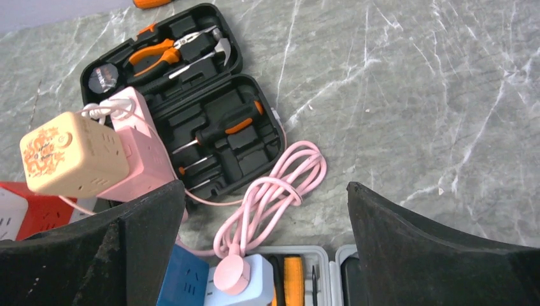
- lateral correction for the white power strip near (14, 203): Left.
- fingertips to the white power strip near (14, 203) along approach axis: 5.1 cm.
